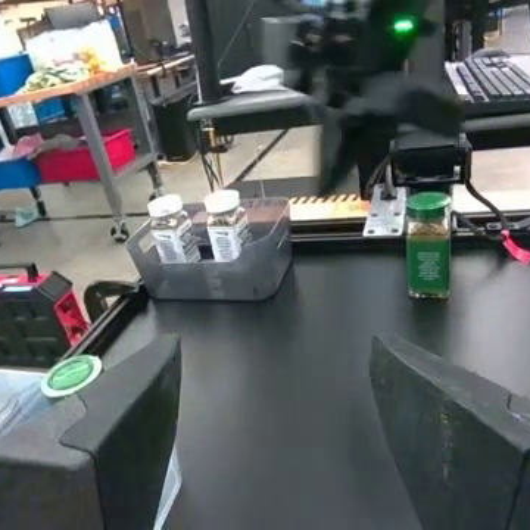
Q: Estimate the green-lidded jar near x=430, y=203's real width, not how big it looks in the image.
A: About 1.6 inches.
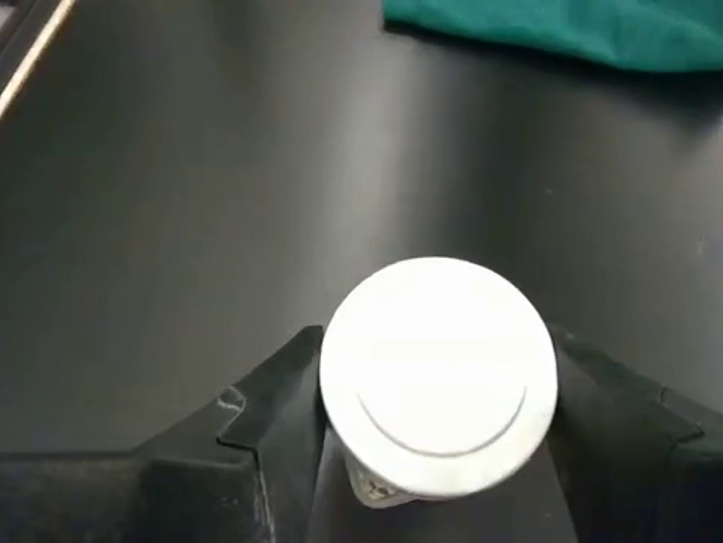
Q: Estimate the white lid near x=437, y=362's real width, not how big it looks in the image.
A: About 1.7 inches.
